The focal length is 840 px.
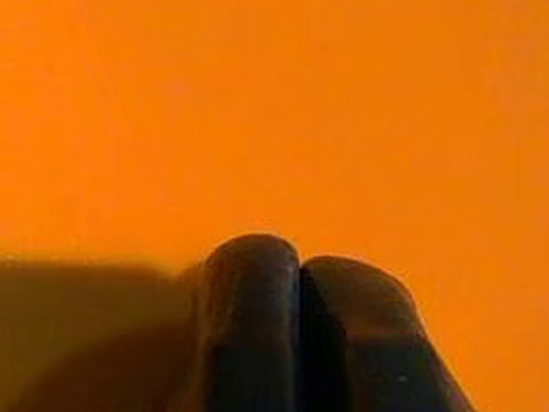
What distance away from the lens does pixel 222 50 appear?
129 mm

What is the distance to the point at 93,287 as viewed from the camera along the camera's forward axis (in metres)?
0.11

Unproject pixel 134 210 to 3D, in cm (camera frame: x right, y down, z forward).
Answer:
(-2.0, 0.1, 11.5)

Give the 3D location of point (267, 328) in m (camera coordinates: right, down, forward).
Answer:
(-0.001, 0.011, 0.075)

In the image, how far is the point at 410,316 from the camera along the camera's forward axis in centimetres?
8.0

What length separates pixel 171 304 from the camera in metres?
0.11

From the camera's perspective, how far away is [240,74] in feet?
0.42

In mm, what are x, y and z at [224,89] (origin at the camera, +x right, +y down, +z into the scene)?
(-8, -18, 125)

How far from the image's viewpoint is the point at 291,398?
67 mm

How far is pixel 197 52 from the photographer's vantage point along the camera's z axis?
0.13 meters

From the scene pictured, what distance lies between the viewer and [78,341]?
10.4cm

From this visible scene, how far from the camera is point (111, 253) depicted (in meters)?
0.11
